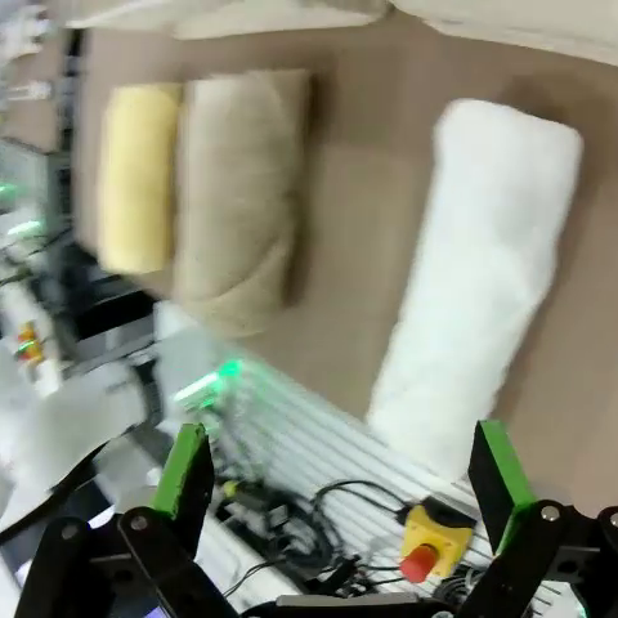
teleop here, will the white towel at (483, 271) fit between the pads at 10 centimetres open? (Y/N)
Y.
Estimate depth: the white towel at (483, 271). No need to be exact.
Around 23 centimetres.
